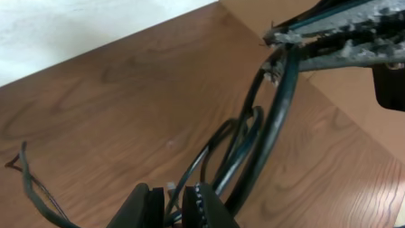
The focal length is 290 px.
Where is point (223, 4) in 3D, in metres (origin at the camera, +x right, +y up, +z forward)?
(0.074, 0.388, 1.025)

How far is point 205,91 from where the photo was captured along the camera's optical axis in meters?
0.780

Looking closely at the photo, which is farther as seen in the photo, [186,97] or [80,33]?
[186,97]

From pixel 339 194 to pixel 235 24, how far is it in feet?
1.964

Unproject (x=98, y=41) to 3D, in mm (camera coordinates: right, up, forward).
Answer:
(-259, 180, 705)

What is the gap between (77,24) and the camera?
0.599 meters

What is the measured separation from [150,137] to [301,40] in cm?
57.4

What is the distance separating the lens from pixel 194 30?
900 millimetres

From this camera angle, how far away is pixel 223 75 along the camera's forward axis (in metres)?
0.839

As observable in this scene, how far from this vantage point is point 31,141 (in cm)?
53.7

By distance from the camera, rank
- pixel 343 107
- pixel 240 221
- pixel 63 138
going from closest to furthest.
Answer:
pixel 63 138 < pixel 240 221 < pixel 343 107

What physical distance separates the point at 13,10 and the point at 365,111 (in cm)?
93.3

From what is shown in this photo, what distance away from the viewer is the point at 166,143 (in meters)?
0.651

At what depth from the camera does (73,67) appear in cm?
66.1

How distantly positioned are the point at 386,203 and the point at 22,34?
36.83 inches

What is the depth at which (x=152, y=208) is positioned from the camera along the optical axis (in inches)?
3.24

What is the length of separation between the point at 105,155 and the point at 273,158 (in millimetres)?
402

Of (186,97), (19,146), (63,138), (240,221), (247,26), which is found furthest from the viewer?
(247,26)

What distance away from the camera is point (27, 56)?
560mm

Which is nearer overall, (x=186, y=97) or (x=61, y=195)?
(x=61, y=195)

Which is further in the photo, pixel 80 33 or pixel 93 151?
pixel 80 33

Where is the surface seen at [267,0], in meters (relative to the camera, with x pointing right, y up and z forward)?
(0.203, 0.354, 0.917)

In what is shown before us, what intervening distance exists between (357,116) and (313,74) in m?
0.180
